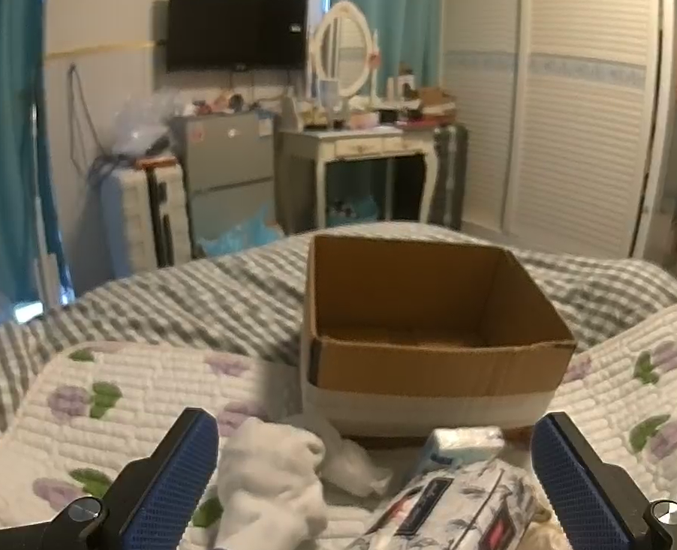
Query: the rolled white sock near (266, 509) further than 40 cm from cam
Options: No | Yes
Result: No
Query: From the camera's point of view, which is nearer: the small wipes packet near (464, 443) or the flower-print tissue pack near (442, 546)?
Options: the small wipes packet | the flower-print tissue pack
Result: the flower-print tissue pack
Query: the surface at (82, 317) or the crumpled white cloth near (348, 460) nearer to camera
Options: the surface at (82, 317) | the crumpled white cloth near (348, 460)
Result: the crumpled white cloth near (348, 460)
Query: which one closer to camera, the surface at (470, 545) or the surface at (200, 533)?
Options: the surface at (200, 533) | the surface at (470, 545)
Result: the surface at (470, 545)
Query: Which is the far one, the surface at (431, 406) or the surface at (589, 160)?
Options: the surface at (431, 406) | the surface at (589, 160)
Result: the surface at (589, 160)
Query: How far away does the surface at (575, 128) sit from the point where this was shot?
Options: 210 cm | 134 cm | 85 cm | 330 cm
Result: 210 cm
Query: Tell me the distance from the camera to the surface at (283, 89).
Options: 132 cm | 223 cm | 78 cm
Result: 223 cm
